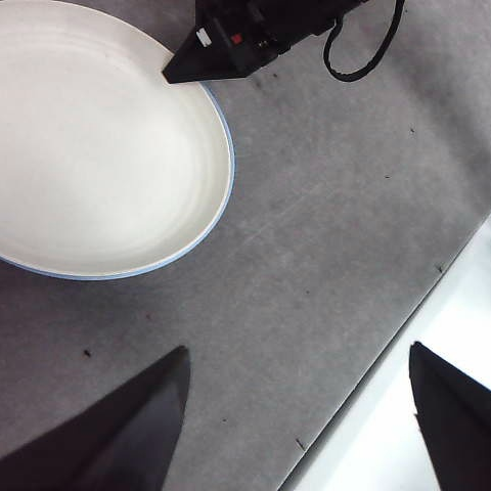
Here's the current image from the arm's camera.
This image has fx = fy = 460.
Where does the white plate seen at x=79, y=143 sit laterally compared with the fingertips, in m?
0.150 m left

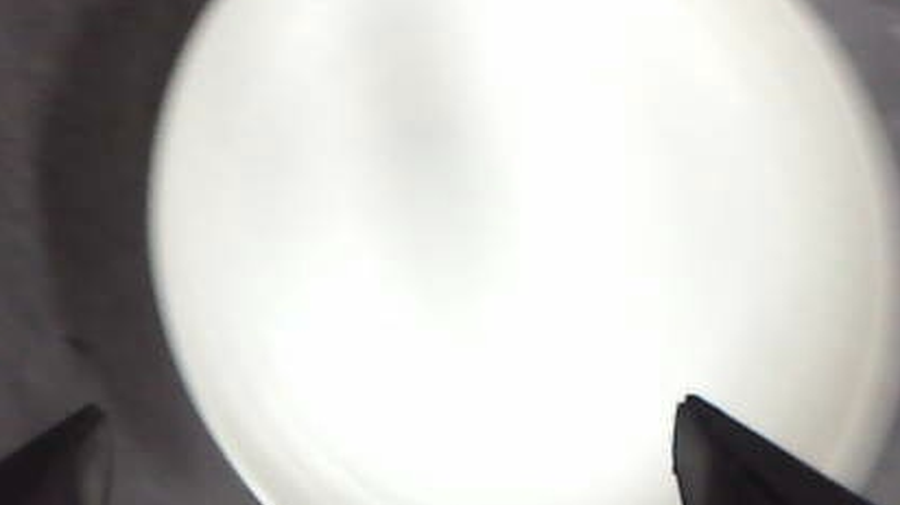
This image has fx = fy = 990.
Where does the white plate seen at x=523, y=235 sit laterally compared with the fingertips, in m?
0.035 m right

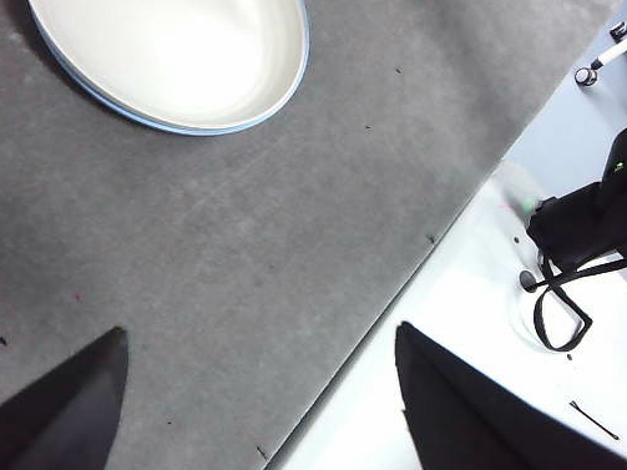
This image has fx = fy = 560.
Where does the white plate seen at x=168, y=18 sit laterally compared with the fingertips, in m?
0.071 m left

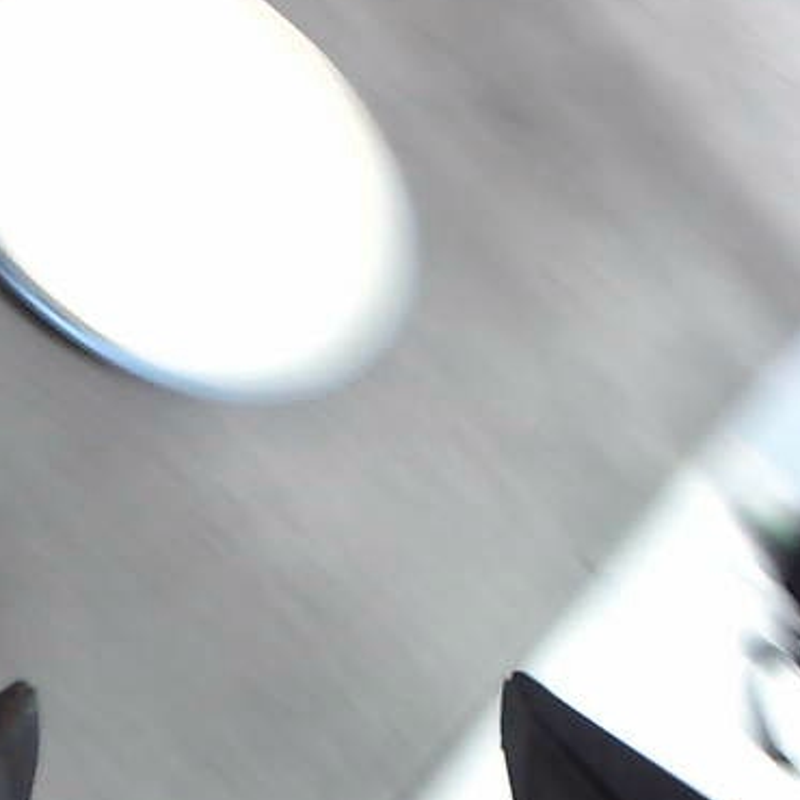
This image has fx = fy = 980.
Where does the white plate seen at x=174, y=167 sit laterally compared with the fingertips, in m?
0.045 m left

